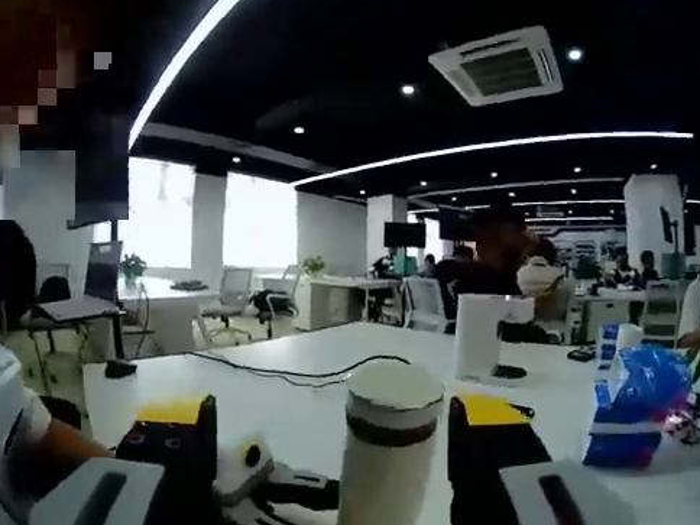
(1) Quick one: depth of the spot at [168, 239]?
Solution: 14.4 ft
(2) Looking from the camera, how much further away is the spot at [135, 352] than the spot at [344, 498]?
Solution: 7.2 ft
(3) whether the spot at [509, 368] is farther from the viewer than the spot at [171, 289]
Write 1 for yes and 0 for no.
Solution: 0
